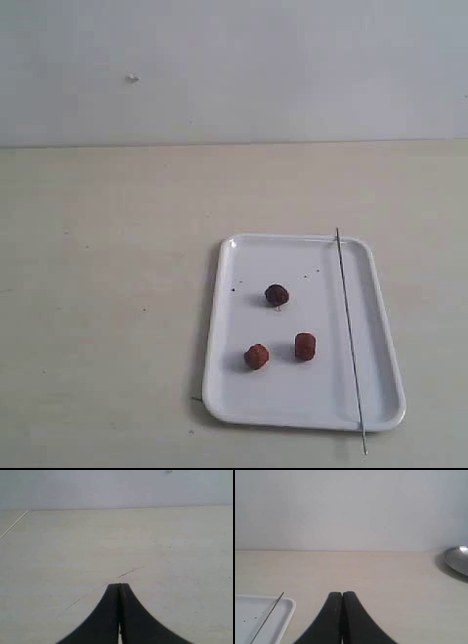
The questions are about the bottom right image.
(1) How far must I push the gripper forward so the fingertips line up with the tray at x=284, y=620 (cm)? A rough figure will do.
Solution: 24 cm.
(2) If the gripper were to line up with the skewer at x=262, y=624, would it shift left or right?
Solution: Left.
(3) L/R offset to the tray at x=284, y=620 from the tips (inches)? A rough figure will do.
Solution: Left: 4 in.
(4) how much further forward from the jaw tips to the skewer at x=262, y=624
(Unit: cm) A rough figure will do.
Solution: 23 cm.
